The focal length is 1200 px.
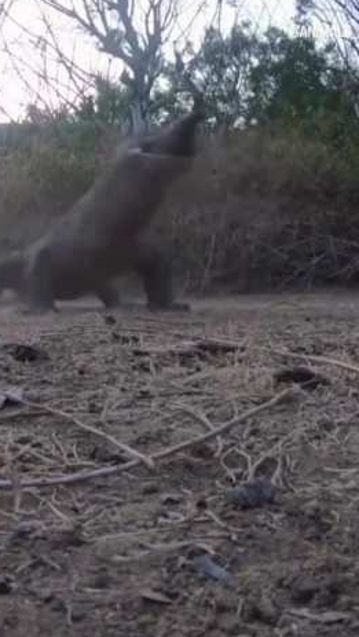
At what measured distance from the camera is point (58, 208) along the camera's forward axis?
13594 millimetres

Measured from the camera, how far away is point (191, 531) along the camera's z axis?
116 inches

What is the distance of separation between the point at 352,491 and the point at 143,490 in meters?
0.56

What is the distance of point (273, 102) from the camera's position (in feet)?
64.9

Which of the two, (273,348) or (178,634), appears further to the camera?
(273,348)

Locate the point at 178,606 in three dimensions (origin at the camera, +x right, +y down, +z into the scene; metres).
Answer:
(0.00, 0.60, 2.53)

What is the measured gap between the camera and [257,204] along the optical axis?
12383 millimetres

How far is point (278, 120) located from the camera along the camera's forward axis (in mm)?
14687

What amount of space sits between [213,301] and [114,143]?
148 inches

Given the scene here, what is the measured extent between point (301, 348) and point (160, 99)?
50.0 feet

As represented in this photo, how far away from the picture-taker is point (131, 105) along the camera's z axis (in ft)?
65.4

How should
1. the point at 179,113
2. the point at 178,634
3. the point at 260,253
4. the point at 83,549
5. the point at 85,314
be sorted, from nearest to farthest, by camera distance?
the point at 178,634, the point at 83,549, the point at 85,314, the point at 260,253, the point at 179,113

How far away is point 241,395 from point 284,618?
1945 mm

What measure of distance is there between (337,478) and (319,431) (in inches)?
19.2

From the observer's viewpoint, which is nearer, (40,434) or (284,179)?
(40,434)

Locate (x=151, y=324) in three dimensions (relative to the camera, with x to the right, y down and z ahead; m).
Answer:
(-0.18, 0.04, 7.79)

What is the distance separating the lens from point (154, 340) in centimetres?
635

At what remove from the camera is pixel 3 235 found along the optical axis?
13.5m

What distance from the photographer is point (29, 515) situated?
3.07m

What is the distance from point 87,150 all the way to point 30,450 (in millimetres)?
11503

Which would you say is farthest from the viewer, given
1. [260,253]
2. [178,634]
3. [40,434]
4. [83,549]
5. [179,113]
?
[179,113]

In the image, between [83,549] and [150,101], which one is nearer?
[83,549]

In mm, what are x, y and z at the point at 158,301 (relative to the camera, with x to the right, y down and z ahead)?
(-163, -130, 9475)
